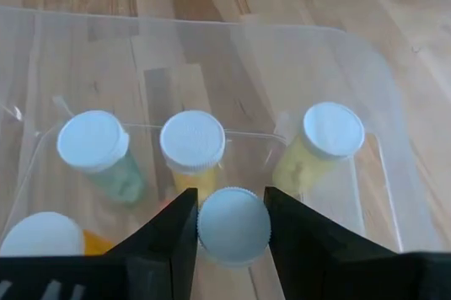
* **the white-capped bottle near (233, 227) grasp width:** 0.023 m
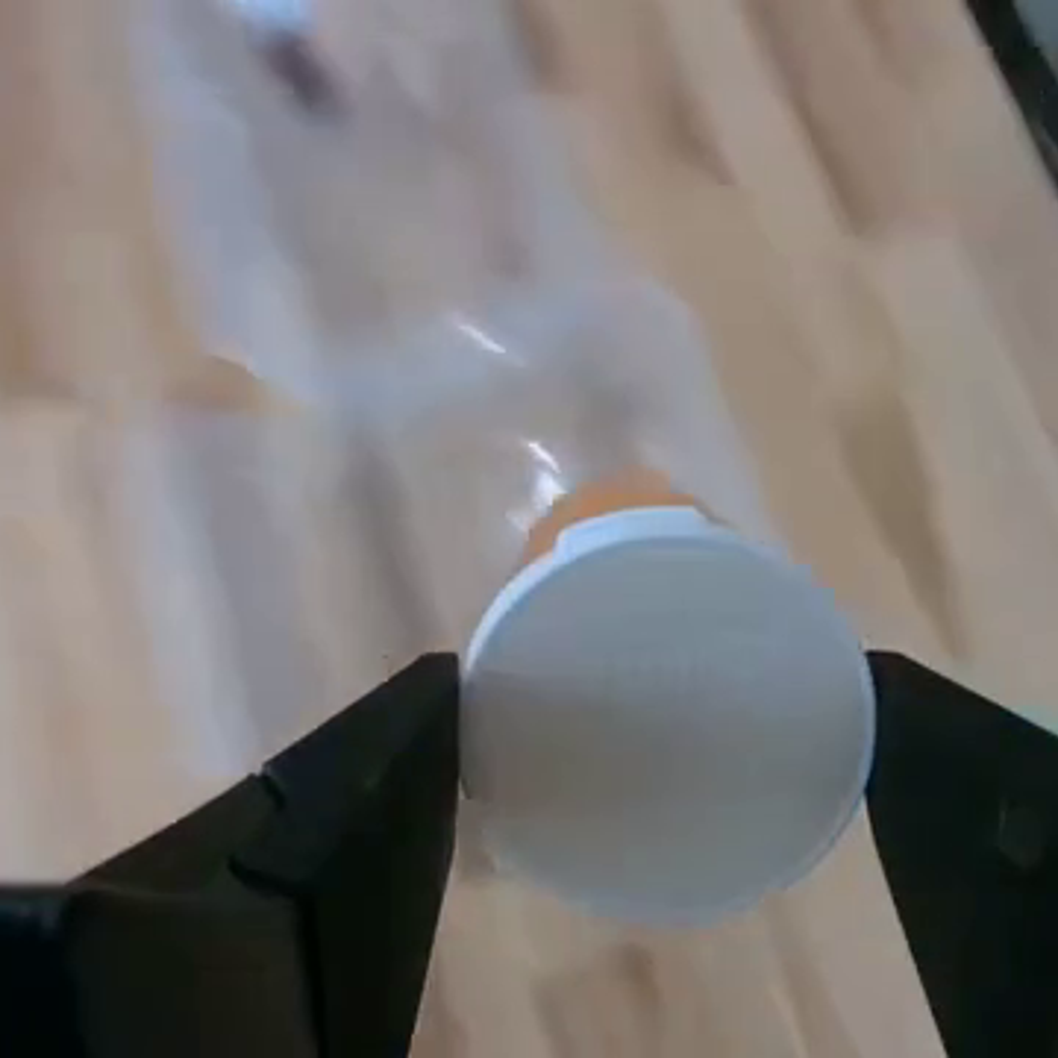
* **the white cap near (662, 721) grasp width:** 0.044 m
